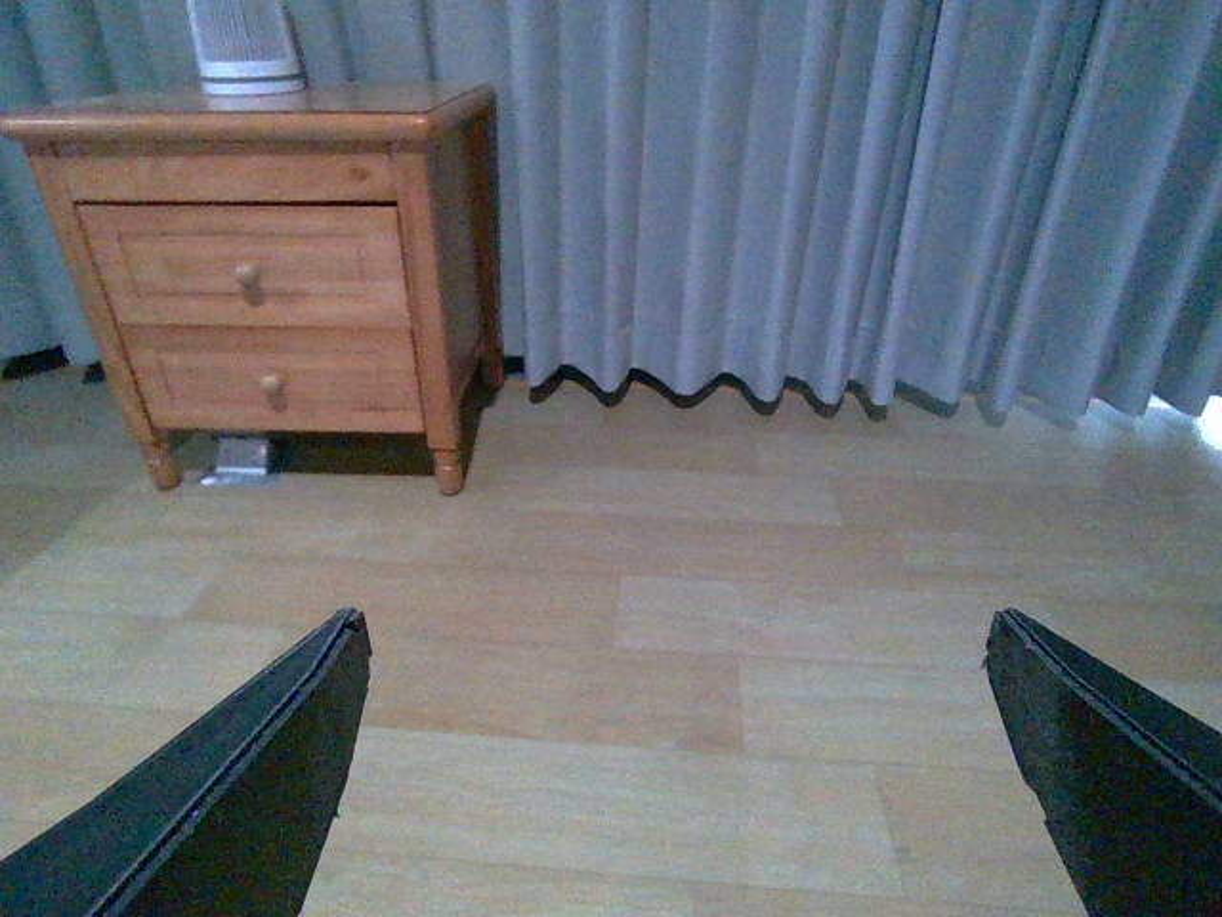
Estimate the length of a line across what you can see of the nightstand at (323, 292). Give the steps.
Real size ≈ 53.2 cm
Endpoints: (82, 299), (496, 287)
Size in the image = √((496 − 82)² + (299 − 287)²) = 414 px
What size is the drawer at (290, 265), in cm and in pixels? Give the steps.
Real size ≈ 36.7 cm
Endpoints: (95, 264), (401, 267)
Size in the image = √((401 − 95)² + (267 − 264)²) = 306 px
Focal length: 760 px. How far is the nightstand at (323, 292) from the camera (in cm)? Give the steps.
Distance = focal length × real size ÷ size in the image = 760 × 53.2 ÷ 414 = 97.7 cm
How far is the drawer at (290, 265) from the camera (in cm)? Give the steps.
Distance = focal length × real size ÷ size in the image = 760 × 36.7 ÷ 306 = 91.2 cm
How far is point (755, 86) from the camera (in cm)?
101.1
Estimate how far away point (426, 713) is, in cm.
76.5
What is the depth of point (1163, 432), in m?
1.264
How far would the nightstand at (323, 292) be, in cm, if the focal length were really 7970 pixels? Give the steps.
Distance = focal length × real size ÷ size in the image = 7970 × 53.2 ÷ 414 = 1024.2 cm
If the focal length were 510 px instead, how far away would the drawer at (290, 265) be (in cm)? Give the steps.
Distance = focal length × real size ÷ size in the image = 510 × 36.7 ÷ 306 = 61.2 cm
